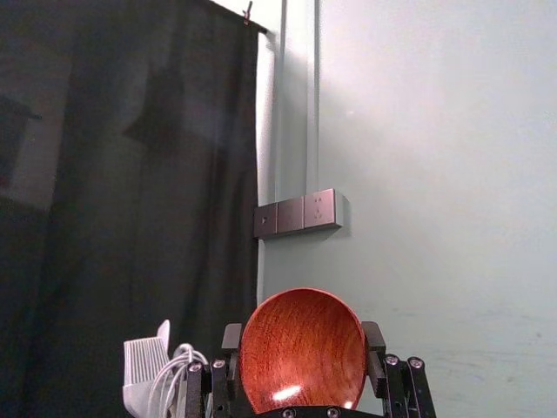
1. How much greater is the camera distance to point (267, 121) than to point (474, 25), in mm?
379
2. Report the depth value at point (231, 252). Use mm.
921
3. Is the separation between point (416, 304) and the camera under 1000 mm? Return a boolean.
True
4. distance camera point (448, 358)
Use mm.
593
